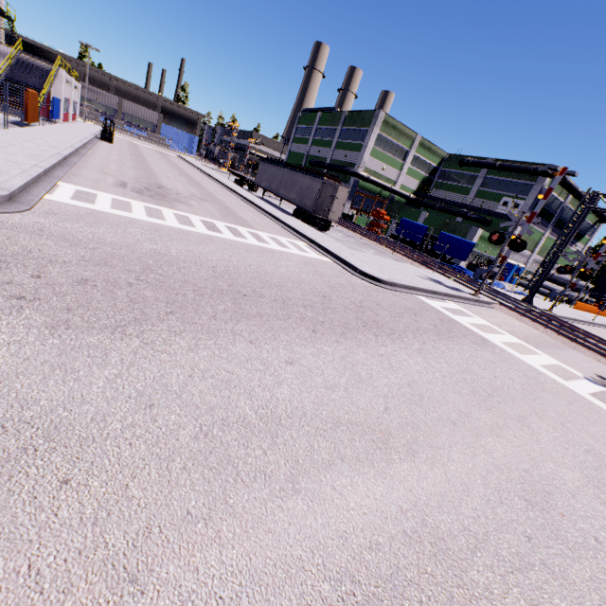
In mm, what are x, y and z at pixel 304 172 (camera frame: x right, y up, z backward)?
(119, 10950, -25484)

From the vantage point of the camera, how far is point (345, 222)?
3828cm

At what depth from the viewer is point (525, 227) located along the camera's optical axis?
16.2 meters

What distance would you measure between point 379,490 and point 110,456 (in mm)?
2713

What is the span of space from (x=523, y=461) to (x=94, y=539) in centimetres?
563

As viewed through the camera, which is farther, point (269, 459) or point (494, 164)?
point (494, 164)

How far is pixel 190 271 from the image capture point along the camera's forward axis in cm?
725

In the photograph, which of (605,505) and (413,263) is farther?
(413,263)

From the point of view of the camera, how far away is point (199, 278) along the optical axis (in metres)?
7.01

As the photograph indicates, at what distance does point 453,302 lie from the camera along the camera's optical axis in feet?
50.0

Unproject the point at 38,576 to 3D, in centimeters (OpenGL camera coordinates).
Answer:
(-164, -169, -188)

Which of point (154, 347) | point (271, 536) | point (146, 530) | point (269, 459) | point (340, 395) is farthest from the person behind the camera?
point (340, 395)

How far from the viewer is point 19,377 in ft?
10.2

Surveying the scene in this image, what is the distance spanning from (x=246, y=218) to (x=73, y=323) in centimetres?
1423

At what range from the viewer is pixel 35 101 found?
20406mm

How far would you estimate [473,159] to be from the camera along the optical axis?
44.7 m

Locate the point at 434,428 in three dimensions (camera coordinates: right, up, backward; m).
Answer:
(2.06, -1.97, -4.75)

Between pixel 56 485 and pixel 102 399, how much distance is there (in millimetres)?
956

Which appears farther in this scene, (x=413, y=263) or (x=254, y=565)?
(x=413, y=263)

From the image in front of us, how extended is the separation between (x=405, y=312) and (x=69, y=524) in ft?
32.2

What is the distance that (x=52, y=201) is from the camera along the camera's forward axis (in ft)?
27.9

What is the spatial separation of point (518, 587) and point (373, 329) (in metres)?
5.36

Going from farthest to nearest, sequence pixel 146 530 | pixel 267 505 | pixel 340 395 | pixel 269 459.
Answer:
1. pixel 340 395
2. pixel 269 459
3. pixel 267 505
4. pixel 146 530
